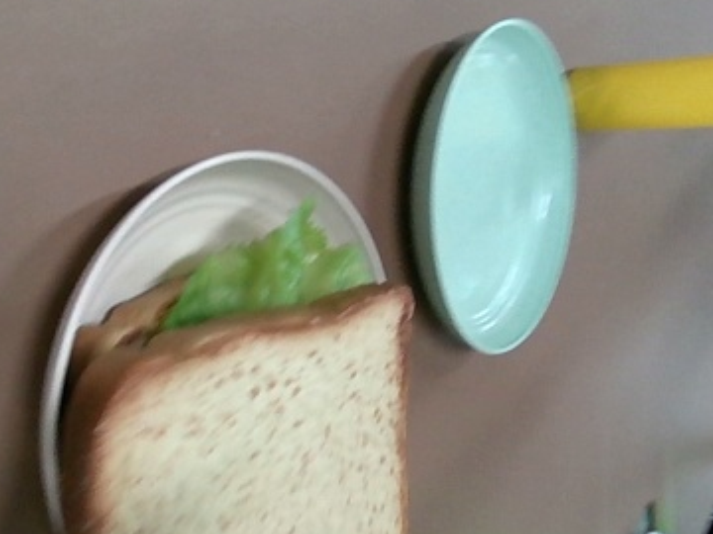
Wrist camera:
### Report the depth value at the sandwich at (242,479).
26.1 centimeters

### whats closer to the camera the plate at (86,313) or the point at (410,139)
the plate at (86,313)

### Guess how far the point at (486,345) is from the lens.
50.5 centimeters

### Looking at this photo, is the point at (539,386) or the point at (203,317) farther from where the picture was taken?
the point at (539,386)

